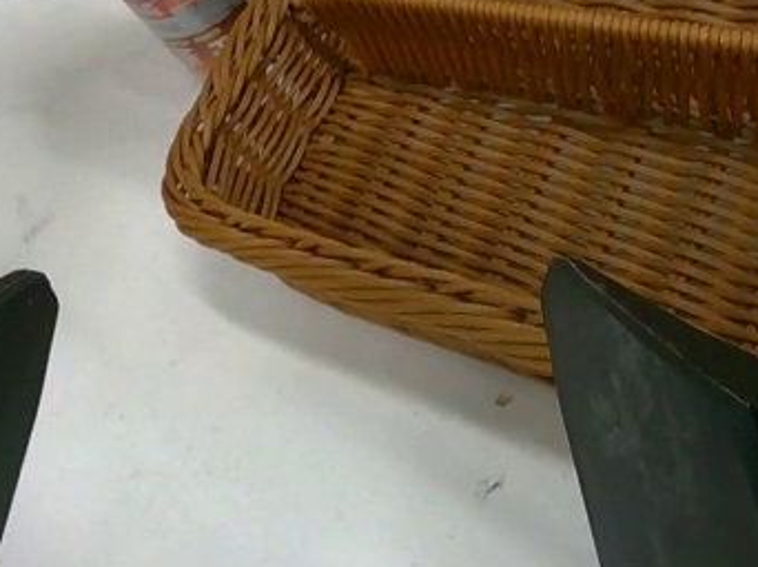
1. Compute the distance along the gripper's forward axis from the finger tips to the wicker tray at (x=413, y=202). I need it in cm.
11.8 cm
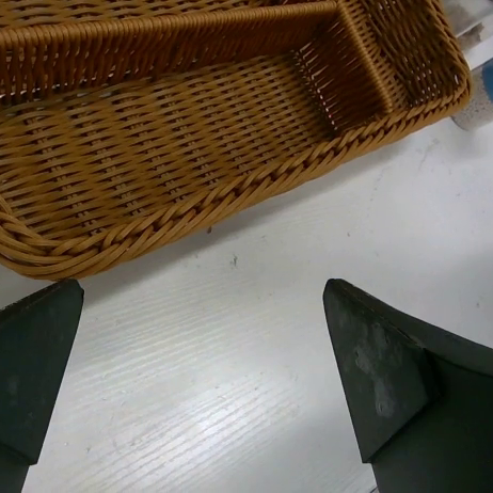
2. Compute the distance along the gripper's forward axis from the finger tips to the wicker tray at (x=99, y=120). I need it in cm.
12.8 cm
